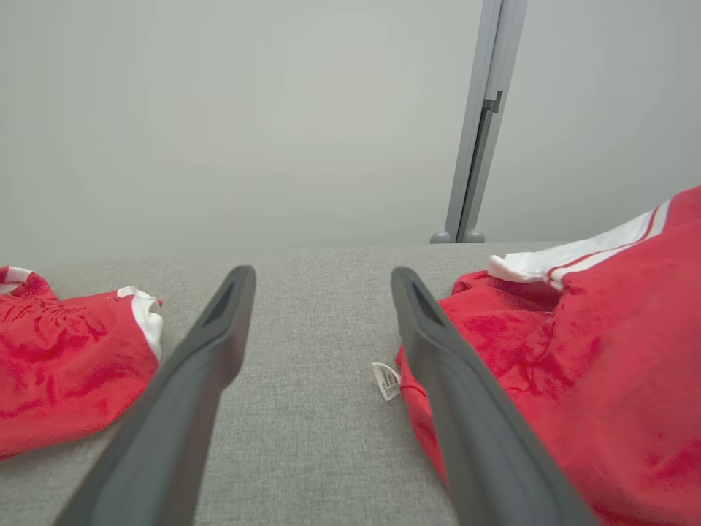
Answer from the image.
- Camera-to-small white label range (cm)?
- 23.7 cm
